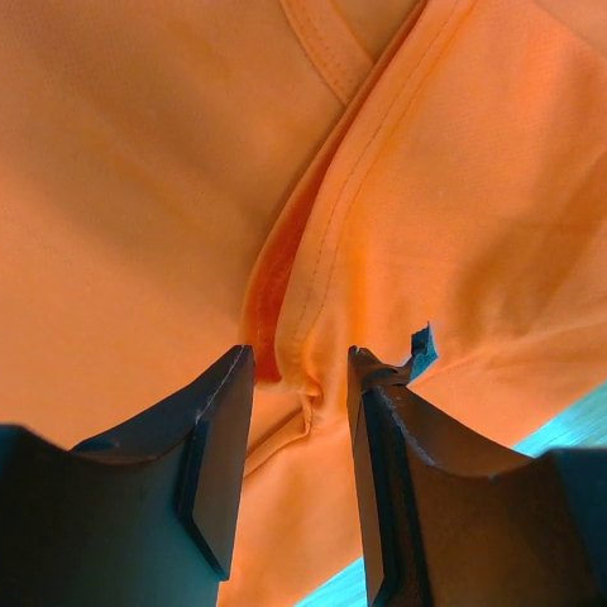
### Could you tell me how far to the left or right the orange cloth located at (503, 189) is from the fingers? Tell me briefly.
Around 2.8 inches right.

### What depth would a depth sensor at the camera report for the orange cloth located at (503, 189)? Tell me briefly.
Around 6.8 inches.

